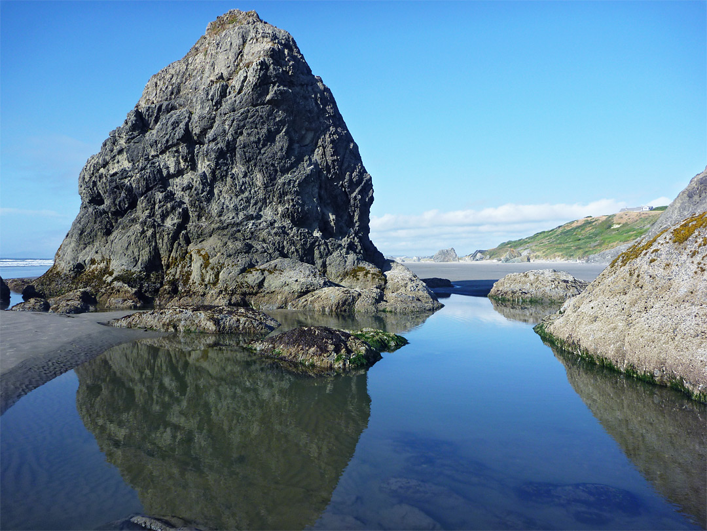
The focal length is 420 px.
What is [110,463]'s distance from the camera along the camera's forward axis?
282 inches

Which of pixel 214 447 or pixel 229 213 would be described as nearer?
pixel 214 447

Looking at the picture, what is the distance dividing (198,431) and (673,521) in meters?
8.10

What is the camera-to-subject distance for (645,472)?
7086 mm

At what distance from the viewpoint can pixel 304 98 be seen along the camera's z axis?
36750mm

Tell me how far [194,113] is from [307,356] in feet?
96.0

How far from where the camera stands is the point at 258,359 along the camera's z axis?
14.4 metres

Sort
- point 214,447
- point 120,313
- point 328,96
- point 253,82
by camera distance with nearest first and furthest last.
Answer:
1. point 214,447
2. point 120,313
3. point 253,82
4. point 328,96

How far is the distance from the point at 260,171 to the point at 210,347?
2136cm

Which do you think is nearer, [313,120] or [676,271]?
[676,271]

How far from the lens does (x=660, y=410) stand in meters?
9.74

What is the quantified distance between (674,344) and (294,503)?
10.5m

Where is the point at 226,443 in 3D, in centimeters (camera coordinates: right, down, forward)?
(-242, 340, 798)

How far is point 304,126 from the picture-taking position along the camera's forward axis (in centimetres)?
3712

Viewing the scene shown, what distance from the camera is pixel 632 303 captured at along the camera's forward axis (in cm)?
1281

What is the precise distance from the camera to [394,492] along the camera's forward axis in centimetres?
645

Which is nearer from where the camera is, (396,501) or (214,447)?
(396,501)

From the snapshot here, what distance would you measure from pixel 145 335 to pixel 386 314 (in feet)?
47.2

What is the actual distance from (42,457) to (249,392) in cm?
464

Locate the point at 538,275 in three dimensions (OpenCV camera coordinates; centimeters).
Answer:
(1566, 86, 3534)

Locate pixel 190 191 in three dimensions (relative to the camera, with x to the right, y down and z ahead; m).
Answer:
(-13.22, -5.98, 33.91)

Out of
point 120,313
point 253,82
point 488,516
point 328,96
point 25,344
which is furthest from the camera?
point 328,96

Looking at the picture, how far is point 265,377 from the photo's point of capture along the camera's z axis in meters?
12.4
